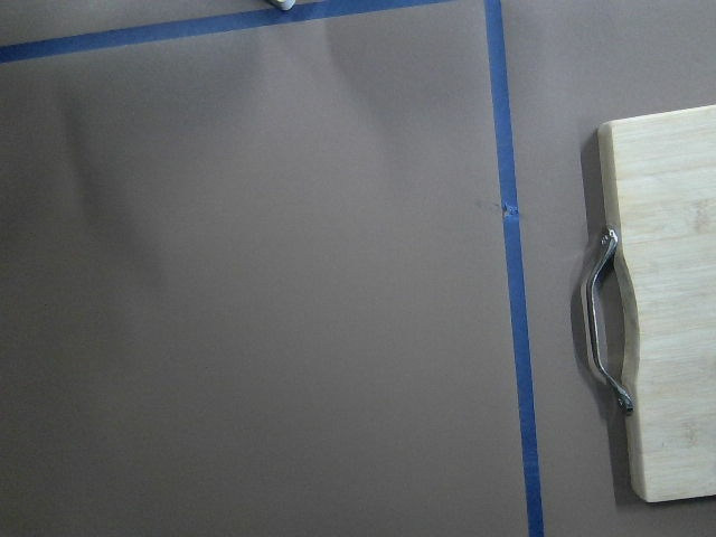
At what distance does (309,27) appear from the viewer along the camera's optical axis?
0.318 metres

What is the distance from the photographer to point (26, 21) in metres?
0.325

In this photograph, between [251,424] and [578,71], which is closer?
[578,71]

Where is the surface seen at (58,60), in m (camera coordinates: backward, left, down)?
(-0.326, 0.189, -0.133)

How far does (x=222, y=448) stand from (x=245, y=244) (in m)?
0.136

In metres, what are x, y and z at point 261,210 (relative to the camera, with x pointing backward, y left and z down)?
(-0.330, 0.062, -0.038)

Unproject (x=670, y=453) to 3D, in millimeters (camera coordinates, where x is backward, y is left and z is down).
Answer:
(-319, -192, 112)

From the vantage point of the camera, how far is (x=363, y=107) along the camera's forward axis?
321mm

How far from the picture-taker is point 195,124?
0.326 meters

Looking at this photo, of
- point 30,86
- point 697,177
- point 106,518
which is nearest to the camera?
point 697,177

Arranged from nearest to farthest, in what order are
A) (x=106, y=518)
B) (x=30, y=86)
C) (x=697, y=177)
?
(x=697, y=177)
(x=30, y=86)
(x=106, y=518)

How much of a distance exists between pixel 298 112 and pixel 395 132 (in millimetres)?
62

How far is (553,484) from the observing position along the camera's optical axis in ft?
1.107

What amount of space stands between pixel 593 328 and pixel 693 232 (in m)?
0.080

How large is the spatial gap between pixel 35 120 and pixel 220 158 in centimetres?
12.2

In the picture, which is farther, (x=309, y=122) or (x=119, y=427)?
(x=119, y=427)

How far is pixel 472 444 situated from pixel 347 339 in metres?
0.106

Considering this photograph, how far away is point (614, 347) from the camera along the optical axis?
0.327 meters

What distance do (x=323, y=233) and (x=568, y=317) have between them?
0.163 meters

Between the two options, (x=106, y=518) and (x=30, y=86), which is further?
(x=106, y=518)

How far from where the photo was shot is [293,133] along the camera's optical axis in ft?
1.065

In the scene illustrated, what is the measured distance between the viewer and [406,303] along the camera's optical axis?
1.087 ft

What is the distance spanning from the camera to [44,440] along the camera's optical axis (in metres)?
0.349
